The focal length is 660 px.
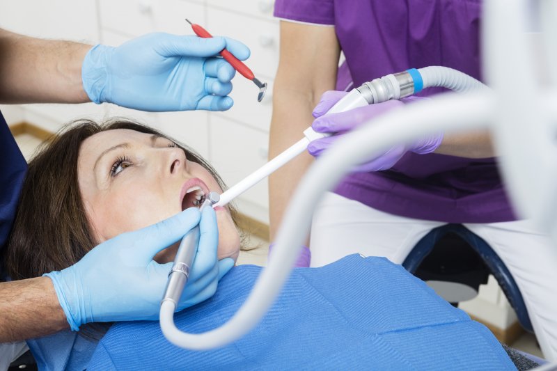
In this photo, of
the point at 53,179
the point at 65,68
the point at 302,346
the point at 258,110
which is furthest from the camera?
the point at 258,110

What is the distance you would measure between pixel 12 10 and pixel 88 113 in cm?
76

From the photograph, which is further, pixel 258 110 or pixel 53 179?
pixel 258 110

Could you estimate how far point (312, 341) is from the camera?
38.9 inches

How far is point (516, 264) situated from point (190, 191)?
0.77 m

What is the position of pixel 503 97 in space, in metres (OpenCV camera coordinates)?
(0.13, -0.05, 0.37)

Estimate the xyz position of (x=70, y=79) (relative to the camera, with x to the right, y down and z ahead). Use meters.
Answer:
(-0.47, -0.24, 1.48)

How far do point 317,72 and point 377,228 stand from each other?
41 centimetres

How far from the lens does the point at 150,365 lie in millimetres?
984

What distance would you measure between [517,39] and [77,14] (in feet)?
10.2

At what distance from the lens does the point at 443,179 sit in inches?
63.4

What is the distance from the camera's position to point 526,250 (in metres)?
1.49

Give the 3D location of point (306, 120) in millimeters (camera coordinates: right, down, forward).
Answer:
(68, -161, 1624)

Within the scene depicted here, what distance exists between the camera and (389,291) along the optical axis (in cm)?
109

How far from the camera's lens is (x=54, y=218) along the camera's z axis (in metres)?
1.16

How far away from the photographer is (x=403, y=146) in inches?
47.1

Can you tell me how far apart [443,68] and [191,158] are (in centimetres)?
55

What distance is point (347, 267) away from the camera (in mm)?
1138

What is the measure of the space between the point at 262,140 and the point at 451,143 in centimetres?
135

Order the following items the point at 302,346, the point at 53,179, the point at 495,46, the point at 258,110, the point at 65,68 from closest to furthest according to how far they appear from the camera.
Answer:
1. the point at 495,46
2. the point at 302,346
3. the point at 53,179
4. the point at 65,68
5. the point at 258,110

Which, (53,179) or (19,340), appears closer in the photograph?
(19,340)

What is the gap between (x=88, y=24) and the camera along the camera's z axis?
10.2ft

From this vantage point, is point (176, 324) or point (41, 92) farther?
point (41, 92)
